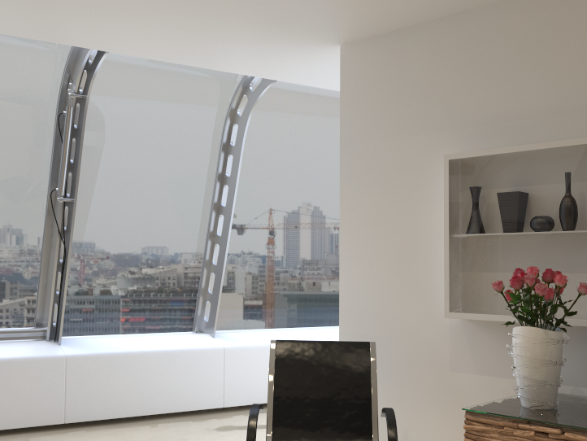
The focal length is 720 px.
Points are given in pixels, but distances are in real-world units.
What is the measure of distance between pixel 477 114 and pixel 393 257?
998 mm

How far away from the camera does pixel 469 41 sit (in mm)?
4287

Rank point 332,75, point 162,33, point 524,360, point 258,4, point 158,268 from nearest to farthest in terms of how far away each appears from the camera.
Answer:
point 524,360 → point 258,4 → point 162,33 → point 332,75 → point 158,268

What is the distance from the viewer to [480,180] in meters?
4.00

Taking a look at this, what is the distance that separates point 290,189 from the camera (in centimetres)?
753

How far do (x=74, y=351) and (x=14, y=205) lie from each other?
1355mm

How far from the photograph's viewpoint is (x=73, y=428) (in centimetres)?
606

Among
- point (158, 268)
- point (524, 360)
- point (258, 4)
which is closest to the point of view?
point (524, 360)

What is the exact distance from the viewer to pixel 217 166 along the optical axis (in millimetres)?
7000

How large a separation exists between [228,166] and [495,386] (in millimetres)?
3750

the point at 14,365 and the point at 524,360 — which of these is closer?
the point at 524,360

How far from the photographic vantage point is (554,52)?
3.94 meters

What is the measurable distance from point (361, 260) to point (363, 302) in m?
0.27

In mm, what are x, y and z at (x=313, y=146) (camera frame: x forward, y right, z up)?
(7560, 204, 775)

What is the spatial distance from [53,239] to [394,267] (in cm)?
316

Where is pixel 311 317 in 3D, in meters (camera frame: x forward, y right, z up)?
(8.09, 0.20, -1.09)

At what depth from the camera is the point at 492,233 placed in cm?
393

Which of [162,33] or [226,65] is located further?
[226,65]

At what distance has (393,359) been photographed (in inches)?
178

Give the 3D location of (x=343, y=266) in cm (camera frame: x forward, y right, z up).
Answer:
(482, 33, -31)

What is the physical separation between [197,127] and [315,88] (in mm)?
1228

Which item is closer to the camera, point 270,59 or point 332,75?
point 270,59

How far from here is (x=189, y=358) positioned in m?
6.68
